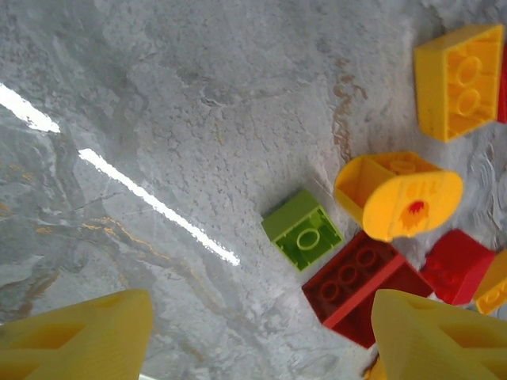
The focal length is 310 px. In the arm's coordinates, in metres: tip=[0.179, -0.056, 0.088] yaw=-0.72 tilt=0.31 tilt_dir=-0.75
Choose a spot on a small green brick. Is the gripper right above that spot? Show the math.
Small green brick: pixel (303, 230)
Spot straight below the gripper: (213, 192)
Error right in the picture ≈ 0.042 m
Error up in the picture ≈ -0.019 m
Picture right, in the arm's axes = (cos(yaw), sin(yaw)) = (cos(-0.72), sin(-0.72)) = (0.752, -0.659)
Picture up, in the arm's axes = (-sin(yaw), cos(yaw)) = (0.659, 0.752)
Move = error right × picture right + error up × picture up = 0.042 × (0.752, -0.659) + (-0.019) × (0.659, 0.752) = (0.019, -0.042) m
Goal = tip + move = (0.179, -0.056) + (0.019, -0.042) = (0.198, -0.098) m
Distance to move = √(0.019² + (-0.042)²) = 0.046 m
Lined up (within 0.02 m)? 0.046 ≥ 0.02, so no
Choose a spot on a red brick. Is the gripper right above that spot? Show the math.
Red brick: pixel (360, 289)
Spot straight below the gripper: (213, 192)
Error right in the picture ≈ 0.077 m
Error up in the picture ≈ -0.061 m
Picture right, in the arm's axes = (cos(yaw), sin(yaw)) = (cos(-0.72), sin(-0.72)) = (0.752, -0.659)
Picture up, in the arm's axes = (-sin(yaw), cos(yaw)) = (0.659, 0.752)
Move = error right × picture right + error up × picture up = 0.077 × (0.752, -0.659) + (-0.061) × (0.659, 0.752) = (0.018, -0.097) m
Goal = tip + move = (0.179, -0.056) + (0.018, -0.097) = (0.197, -0.153) m
Distance to move = √(0.018² + (-0.097)²) = 0.099 m
Lined up (within 0.02 m)? 0.099 ≥ 0.02, so no
